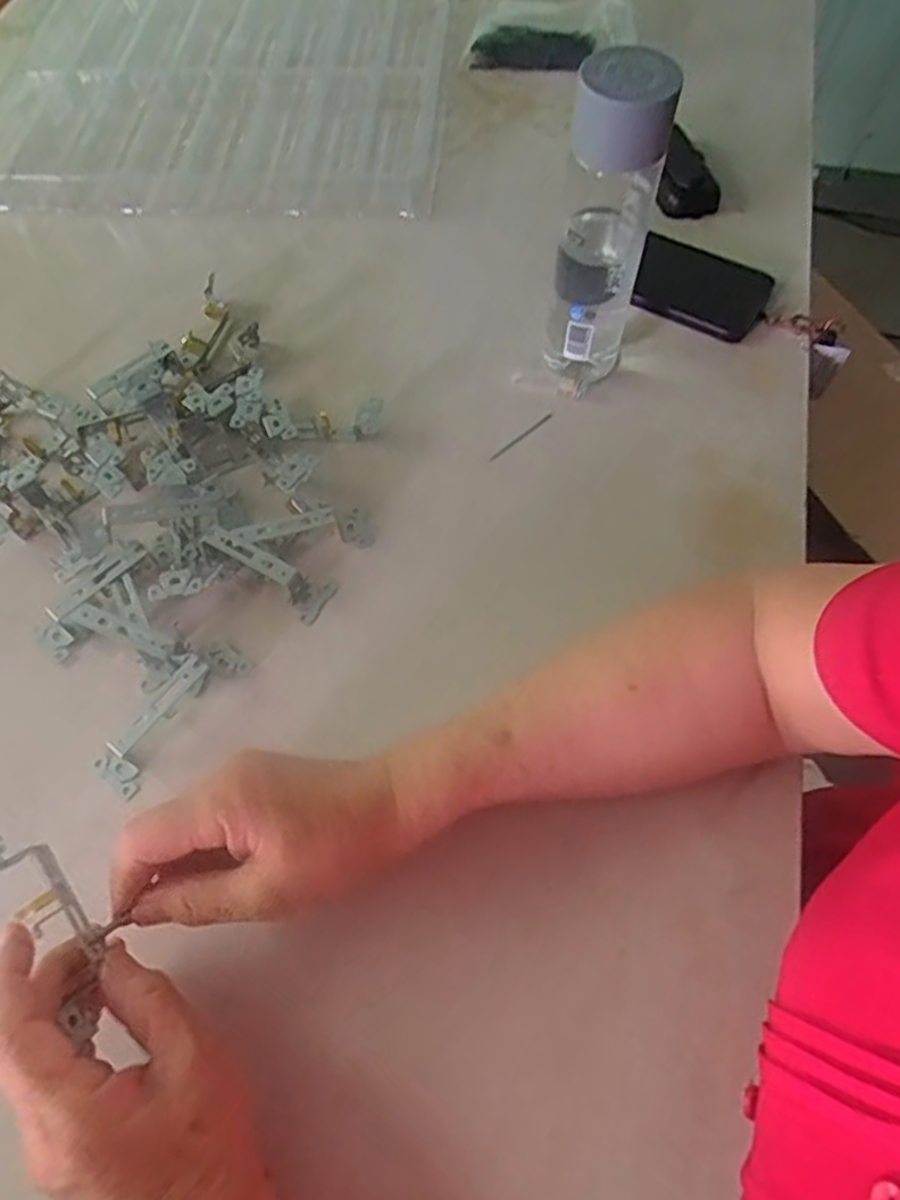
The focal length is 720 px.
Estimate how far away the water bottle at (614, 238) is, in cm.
46.3
